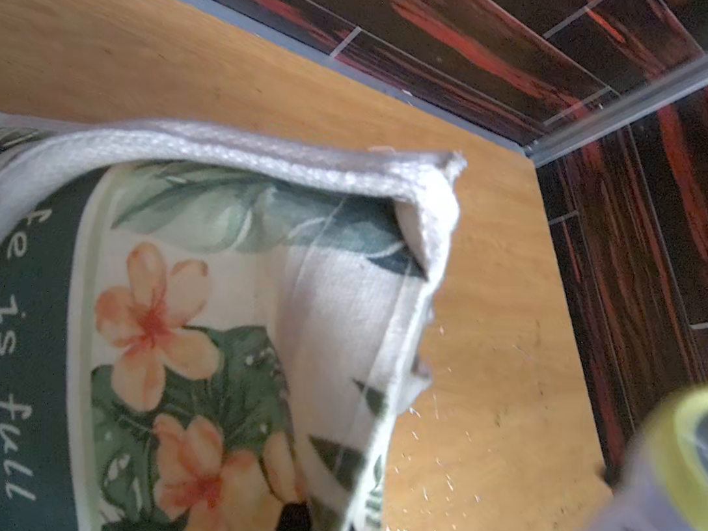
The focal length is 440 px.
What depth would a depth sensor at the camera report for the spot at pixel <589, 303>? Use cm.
Approximately 86.6 centimeters.
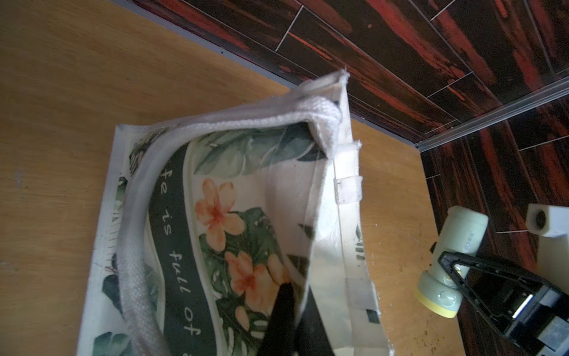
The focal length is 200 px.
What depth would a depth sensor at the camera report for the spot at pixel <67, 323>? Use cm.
Approximately 21.8 centimeters.
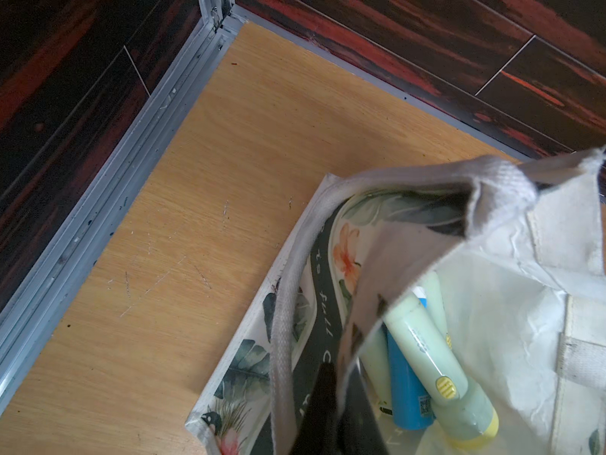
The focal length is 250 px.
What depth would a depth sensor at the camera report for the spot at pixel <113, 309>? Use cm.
Approximately 29.8 centimeters.
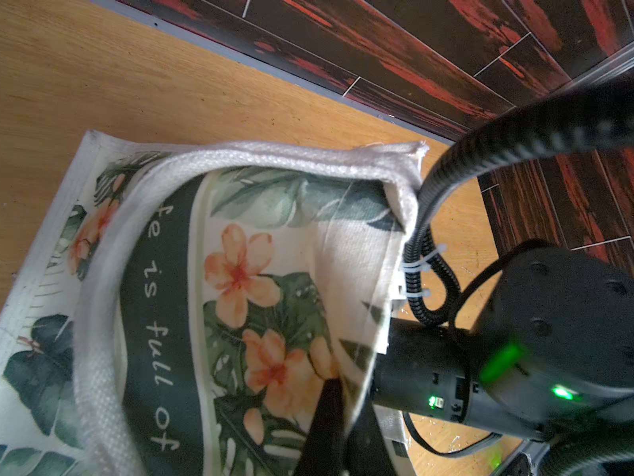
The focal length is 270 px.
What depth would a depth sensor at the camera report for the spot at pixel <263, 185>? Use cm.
Approximately 12.8 centimeters.
